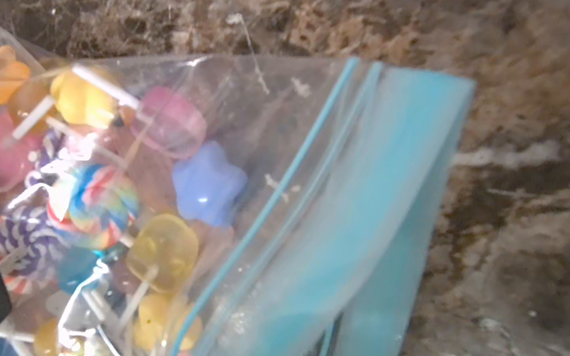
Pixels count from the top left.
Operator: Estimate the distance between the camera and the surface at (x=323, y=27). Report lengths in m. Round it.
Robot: 0.12
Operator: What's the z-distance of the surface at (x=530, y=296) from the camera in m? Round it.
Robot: 0.12
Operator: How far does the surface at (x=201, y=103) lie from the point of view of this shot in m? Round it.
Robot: 0.12
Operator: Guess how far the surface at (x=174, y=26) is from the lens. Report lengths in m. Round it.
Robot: 0.12
